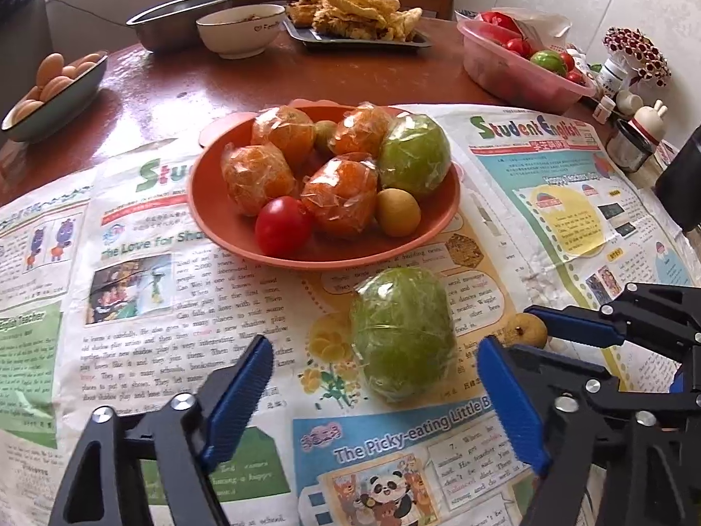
| dist the orange plate at 212,210 to the red tomato at 282,228 (inches) | 2 |
| dist the small yellow-brown fruit at 397,208 to the green fruit at 403,330 (inches) | 3 |
| width across the red tomato at 282,228 (inches) | 1 |
| the orange plate z-depth (inches) | 6 |
| the red tomato at 282,228 camera distance (inches) | 5 |
| the green fruit at 403,330 distance to camera (inches) | 4 |
